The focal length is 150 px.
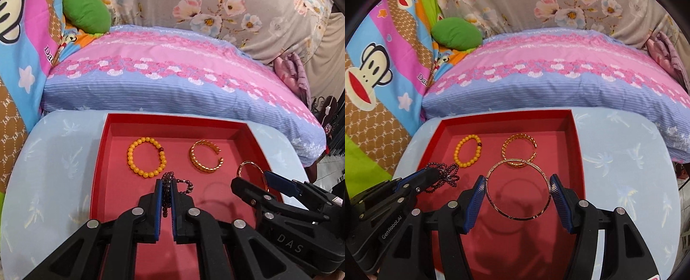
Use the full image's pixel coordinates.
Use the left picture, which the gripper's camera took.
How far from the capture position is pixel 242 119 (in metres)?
0.364

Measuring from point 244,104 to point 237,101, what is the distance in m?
0.024

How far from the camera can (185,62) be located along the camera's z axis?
1.373 ft

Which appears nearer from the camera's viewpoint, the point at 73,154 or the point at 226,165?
the point at 73,154

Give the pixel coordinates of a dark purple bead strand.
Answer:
(168, 180)

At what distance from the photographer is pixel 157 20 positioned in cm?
73.0

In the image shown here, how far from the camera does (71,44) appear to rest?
34.3cm

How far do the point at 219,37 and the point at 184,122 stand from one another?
1.001 meters

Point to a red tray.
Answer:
(103, 143)

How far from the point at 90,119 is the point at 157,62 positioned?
0.821 ft

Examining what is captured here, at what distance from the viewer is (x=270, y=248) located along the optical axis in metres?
0.040

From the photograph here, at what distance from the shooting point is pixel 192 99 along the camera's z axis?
0.320 meters

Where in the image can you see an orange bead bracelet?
(130, 161)

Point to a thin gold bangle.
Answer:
[240, 168]

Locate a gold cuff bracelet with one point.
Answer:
[196, 161]

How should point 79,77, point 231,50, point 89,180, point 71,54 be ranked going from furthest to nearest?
point 231,50 > point 71,54 > point 79,77 > point 89,180

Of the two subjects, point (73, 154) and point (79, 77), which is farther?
point (79, 77)

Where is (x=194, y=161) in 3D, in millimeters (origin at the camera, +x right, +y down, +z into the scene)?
(34, 33, 219)

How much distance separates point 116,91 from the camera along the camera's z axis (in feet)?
0.925

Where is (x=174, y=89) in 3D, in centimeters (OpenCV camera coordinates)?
(0.4, -10.9, 30.3)

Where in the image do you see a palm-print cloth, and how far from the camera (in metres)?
(53,161), 0.171 metres

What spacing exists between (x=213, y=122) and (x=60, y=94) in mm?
335

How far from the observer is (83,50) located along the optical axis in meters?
0.376
